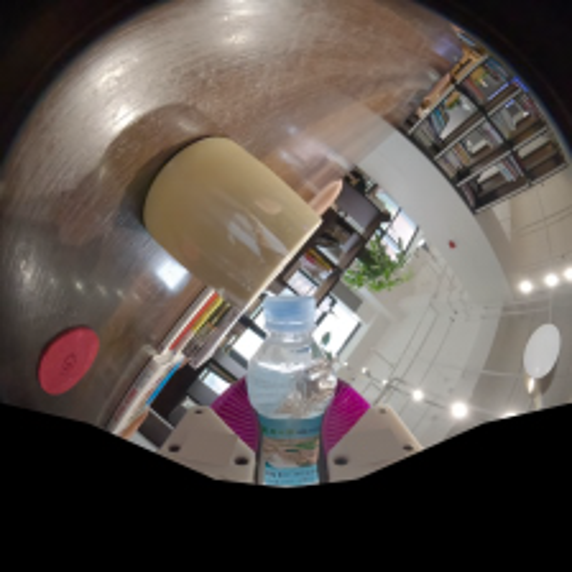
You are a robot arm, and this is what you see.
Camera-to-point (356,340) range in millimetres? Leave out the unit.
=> 6142
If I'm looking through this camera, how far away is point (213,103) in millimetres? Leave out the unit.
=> 84
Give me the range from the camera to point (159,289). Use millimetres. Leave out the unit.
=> 212
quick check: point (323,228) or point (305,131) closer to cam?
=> point (305,131)
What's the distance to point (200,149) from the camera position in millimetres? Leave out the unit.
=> 95
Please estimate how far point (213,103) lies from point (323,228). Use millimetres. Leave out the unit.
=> 1668
